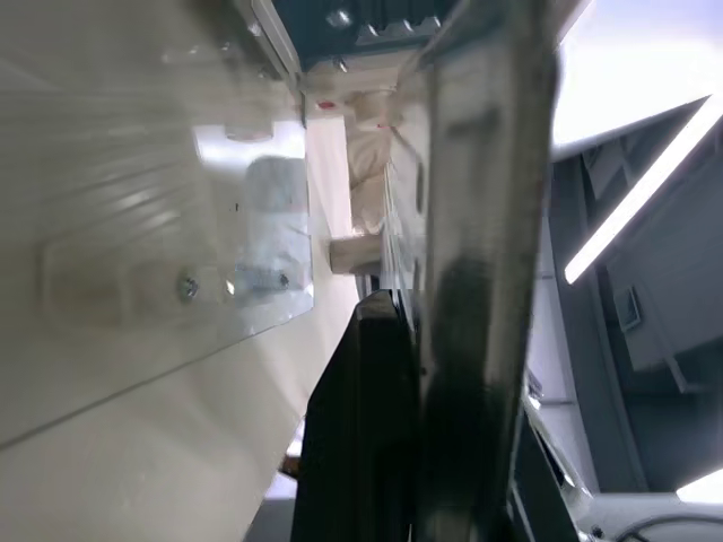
[INFO] camera depth of pixel (392,47): 288 mm
[INFO] pixel (320,386) ↔ pixel (260,484) distance: 200 mm
[INFO] pixel (260,484) range from camera: 236 mm
[INFO] camera-to-pixel (393,49) distance: 288 mm
